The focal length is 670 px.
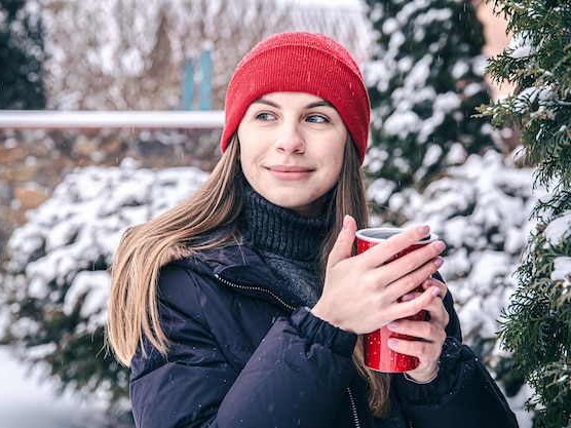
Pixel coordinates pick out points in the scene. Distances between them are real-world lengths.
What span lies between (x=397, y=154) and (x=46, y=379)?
2.97m

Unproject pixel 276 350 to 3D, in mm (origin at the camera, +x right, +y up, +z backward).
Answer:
(-17, -261, -1288)

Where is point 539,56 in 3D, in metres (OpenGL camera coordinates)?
(0.42, 0.26, -1.13)

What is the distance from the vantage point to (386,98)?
4.98 meters

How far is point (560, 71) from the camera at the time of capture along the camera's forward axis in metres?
1.06

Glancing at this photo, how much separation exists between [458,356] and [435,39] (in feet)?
12.3

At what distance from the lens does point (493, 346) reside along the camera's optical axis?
10.7 ft

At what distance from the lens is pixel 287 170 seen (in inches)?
62.3

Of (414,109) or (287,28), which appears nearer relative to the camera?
(414,109)

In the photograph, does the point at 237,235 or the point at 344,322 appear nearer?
the point at 344,322

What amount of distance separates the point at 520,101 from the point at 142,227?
96 cm

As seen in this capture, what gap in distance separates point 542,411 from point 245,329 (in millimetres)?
608

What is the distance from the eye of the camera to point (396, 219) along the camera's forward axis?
4.43 meters

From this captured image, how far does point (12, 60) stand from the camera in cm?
780

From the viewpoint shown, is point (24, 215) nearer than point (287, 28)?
Yes

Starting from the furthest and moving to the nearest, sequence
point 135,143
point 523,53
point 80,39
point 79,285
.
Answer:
point 80,39
point 135,143
point 79,285
point 523,53

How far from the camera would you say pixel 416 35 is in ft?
15.9

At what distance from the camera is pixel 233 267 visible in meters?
1.46

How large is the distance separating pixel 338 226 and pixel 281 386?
0.59 meters

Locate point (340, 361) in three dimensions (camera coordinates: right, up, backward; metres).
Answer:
(0.10, -0.28, -1.27)

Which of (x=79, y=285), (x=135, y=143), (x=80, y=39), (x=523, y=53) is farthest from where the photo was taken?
(x=80, y=39)

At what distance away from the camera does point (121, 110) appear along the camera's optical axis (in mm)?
9967

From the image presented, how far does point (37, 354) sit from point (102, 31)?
706 centimetres
